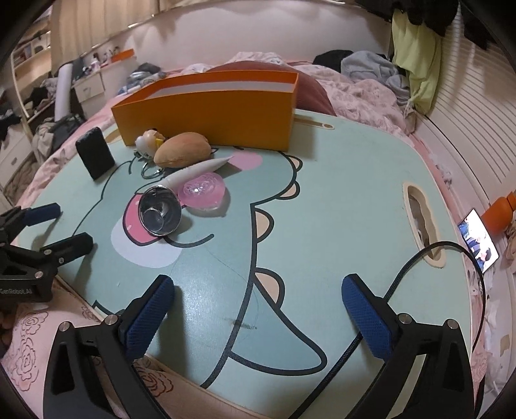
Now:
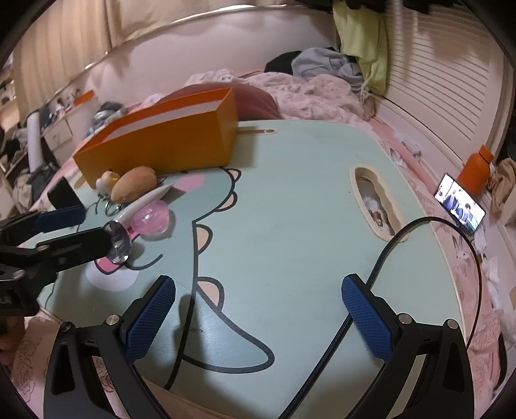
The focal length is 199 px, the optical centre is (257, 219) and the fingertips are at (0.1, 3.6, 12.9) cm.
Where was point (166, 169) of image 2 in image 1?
[218, 141]
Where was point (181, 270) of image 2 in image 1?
[236, 257]
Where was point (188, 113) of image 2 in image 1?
[246, 87]
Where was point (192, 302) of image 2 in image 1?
[248, 295]
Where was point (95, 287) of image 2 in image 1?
[124, 258]
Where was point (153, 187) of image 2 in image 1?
[206, 157]
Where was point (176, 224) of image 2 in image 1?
[230, 203]
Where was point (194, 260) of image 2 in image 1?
[252, 247]
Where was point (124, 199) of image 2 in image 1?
[170, 164]
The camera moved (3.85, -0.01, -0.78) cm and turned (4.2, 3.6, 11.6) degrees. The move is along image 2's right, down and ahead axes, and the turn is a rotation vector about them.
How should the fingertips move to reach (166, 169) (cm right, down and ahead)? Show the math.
Same point in image 1: (218, 141)
Lens distortion: too large to triangulate
Depth ≈ 21.5 cm
Right of the camera ≈ -10.9 cm
Down from the camera ≈ -5.9 cm
From the fingertips = (right, down, depth) - fingertips = (-10.9, -5.9, 21.5) - (0.1, 3.6, 12.9) = (-11.0, -9.5, 8.6) cm
Would the fingertips close on that exact spot? no
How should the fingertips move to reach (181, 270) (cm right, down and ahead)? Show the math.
Same point in image 1: (236, 257)
Lens distortion: too large to triangulate
Depth ≈ 13.1 cm
Right of the camera ≈ -5.4 cm
Down from the camera ≈ 3.7 cm
From the fingertips = (right, down, depth) - fingertips = (-5.4, 3.7, 13.1) - (0.1, 3.6, 12.9) = (-5.5, 0.1, 0.2) cm
Would the fingertips close on that exact spot? no
